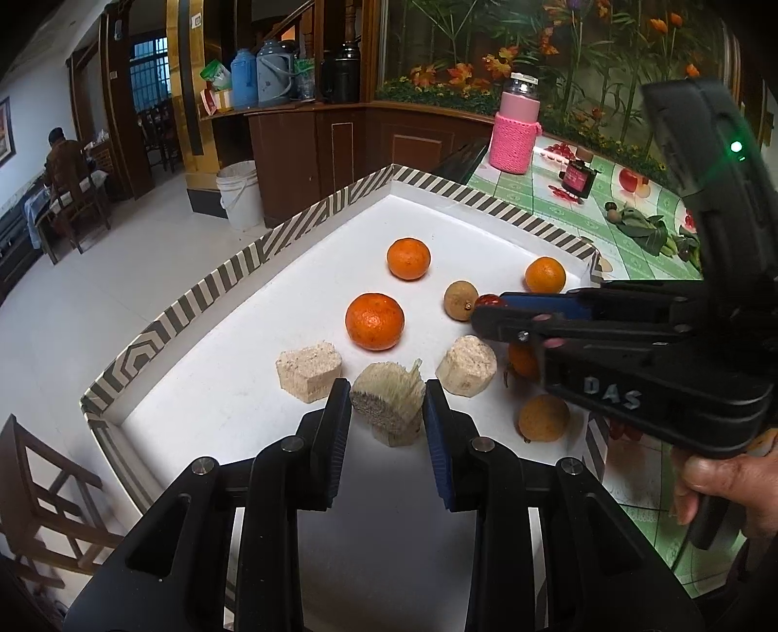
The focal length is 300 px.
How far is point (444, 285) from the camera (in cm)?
21.7
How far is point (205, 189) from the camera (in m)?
1.662
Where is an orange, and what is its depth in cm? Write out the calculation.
Location: (374, 317)
Endpoints: (345, 322), (403, 322)
Apparent span = 403 - 345 = 58 px
Real span: about 3.1 cm
Distance from the camera = focal length * real span / apparent span = 300 * 3.1 / 58 = 16.0 cm
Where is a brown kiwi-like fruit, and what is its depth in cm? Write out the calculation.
Location: (460, 297)
Endpoints: (453, 318), (466, 281)
Apparent span = sqrt((466 - 453)^2 + (318 - 281)^2) = 39 px
Real span: about 2.5 cm
Distance from the camera = focal length * real span / apparent span = 300 * 2.5 / 39 = 19.2 cm
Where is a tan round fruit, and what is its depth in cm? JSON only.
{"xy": [544, 417], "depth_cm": 12.8}
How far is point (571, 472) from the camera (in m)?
0.061
